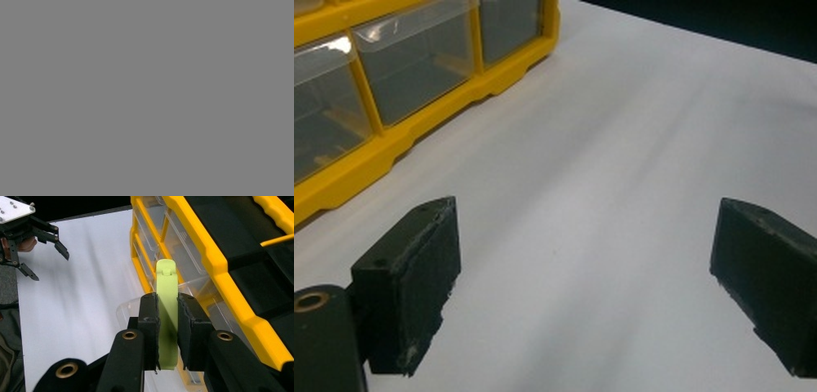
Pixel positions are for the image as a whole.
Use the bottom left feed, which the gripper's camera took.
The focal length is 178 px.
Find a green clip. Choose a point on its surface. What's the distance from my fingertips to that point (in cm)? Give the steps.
Where the fingertips would meet: at (163, 304), depth: about 11.2 cm
Green clip: at (166, 314), depth: about 8.7 cm
Ahead = object depth - fingertip depth = 8.7 - 11.2 = -2.5 cm
Right of the fingertips: about -0.1 cm
Down from the fingertips: about 0.4 cm
Total distance = sqrt(ahead^2 + right^2 + down^2) = sqrt((-2.5)^2 + (-0.1)^2 + 0.4^2) = 2.5 cm
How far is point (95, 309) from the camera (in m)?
0.474
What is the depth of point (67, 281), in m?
0.500
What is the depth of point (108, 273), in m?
0.524
